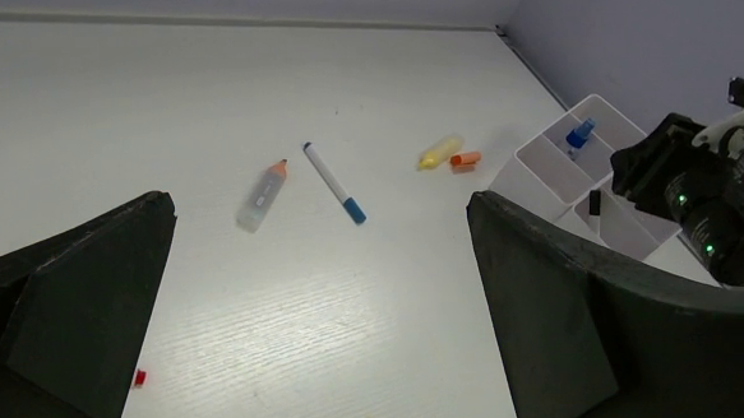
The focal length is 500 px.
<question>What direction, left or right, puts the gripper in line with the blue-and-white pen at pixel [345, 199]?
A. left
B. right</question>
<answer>B</answer>
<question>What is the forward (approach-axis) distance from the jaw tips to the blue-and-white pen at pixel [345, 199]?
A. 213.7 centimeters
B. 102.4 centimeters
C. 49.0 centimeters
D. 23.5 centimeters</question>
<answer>D</answer>
